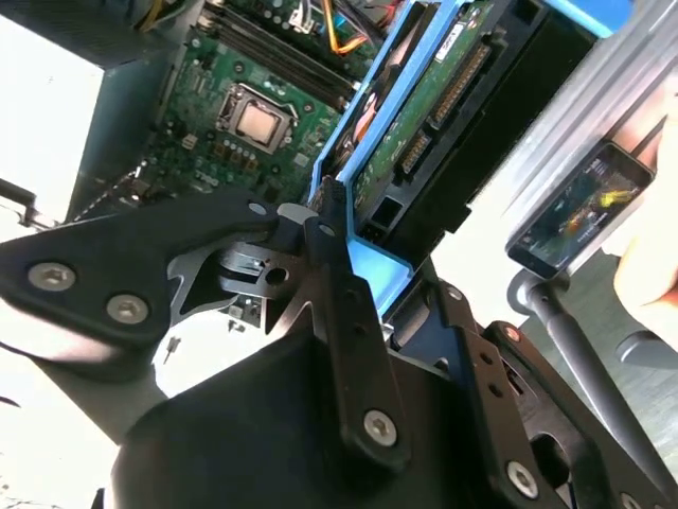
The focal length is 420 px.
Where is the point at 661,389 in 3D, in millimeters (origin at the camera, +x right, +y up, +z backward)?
(1469, -625, -1882)

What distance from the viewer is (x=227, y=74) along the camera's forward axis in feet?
1.316

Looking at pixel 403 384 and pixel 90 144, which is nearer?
pixel 403 384

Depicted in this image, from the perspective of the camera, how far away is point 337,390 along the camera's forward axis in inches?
2.61

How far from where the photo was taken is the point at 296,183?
45.7cm

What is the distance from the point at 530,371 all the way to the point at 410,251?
0.159 feet

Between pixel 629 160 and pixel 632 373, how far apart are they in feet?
5.913

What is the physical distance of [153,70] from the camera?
1.190ft

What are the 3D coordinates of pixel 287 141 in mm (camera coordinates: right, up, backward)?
(-51, 113, -431)

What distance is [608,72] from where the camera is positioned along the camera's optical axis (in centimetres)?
41.5

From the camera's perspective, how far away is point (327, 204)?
133mm

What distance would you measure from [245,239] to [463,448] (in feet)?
0.213

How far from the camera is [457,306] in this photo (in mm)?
119

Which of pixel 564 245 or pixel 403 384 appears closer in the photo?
pixel 403 384

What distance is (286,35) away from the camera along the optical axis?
0.378 metres

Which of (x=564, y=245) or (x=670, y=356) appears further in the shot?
(x=670, y=356)

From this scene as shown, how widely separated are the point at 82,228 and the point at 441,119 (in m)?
0.091
